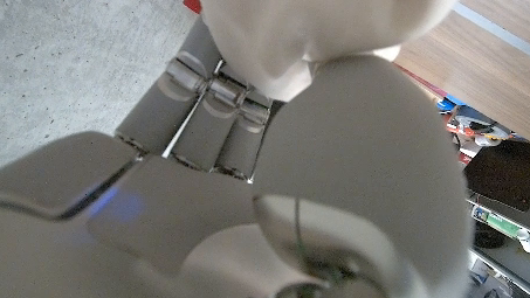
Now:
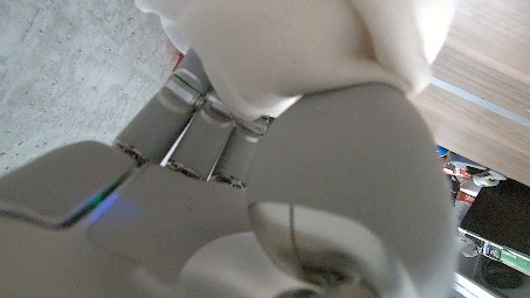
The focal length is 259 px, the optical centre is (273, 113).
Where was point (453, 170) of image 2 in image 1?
[456, 126]
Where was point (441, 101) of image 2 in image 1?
[460, 34]
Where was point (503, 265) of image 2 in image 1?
[489, 227]
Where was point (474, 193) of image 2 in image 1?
[473, 153]
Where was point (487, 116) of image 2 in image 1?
[504, 52]
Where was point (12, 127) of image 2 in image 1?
[28, 29]
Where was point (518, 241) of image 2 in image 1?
[509, 196]
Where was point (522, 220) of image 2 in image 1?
[516, 177]
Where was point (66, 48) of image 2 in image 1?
out of view
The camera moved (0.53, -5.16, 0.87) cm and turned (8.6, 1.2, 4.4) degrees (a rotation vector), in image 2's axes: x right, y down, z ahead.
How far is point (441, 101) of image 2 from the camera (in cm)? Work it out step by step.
In image 1: (460, 34)
Lens distortion: small, but non-square pixels can throw off triangulation
Depth by eye: about 38.0 cm
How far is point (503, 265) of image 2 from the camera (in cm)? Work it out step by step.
In image 1: (489, 227)
Lens distortion: small, but non-square pixels can throw off triangulation
Depth by eye: about 193.9 cm
